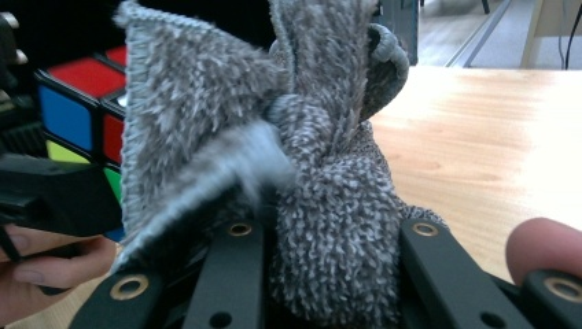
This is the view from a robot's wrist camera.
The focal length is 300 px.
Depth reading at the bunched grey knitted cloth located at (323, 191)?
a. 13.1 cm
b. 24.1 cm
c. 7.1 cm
c.

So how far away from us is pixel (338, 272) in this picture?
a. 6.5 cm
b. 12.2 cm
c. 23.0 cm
a.

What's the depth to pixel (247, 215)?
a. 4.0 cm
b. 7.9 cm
b.

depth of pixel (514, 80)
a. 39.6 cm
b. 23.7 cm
a.

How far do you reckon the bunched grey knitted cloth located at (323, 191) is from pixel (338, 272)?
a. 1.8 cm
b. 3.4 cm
a.

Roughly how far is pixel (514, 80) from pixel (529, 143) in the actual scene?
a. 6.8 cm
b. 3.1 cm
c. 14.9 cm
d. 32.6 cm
c.

